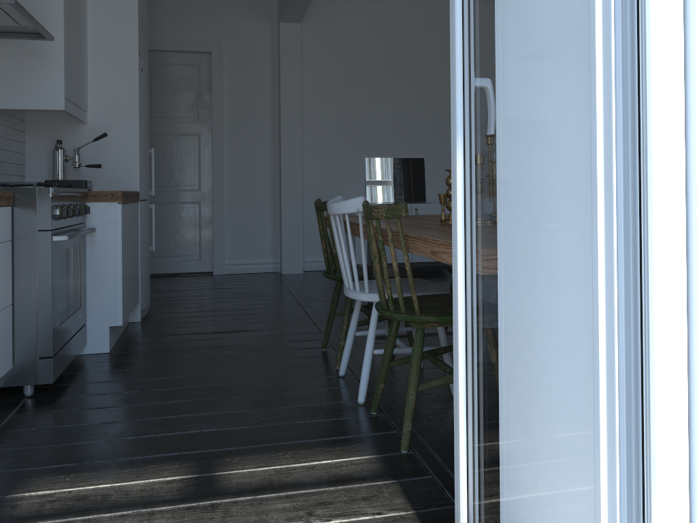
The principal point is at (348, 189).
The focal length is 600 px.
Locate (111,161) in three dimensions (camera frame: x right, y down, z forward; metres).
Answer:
(-1.58, -0.19, 4.00)

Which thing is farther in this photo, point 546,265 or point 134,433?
point 546,265

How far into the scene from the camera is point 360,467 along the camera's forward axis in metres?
1.87

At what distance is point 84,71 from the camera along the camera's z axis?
3855 millimetres

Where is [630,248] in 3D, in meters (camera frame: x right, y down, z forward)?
(0.38, 0.08, 0.80)

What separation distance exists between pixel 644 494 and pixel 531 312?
45.7 feet

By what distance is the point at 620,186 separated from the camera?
800 millimetres

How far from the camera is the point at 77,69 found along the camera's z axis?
366 cm

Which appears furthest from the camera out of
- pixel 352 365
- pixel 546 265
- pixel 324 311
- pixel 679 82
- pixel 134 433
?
pixel 546 265

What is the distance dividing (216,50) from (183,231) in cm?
194

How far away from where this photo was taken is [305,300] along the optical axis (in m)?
4.73

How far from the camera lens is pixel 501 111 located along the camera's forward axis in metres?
14.0

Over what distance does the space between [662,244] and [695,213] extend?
0.05 m

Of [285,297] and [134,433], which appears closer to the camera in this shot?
[134,433]

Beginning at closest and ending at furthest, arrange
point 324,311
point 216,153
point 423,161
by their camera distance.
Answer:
point 324,311, point 216,153, point 423,161

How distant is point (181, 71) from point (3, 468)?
497 cm

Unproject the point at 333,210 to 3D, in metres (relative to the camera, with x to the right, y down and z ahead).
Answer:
(-0.06, 0.09, 2.54)

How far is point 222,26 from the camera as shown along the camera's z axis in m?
6.38

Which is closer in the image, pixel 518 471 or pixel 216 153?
pixel 216 153

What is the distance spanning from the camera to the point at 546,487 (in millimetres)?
12620

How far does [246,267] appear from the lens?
252 inches

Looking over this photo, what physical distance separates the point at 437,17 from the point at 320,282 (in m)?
3.37

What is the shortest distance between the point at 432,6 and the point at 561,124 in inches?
356
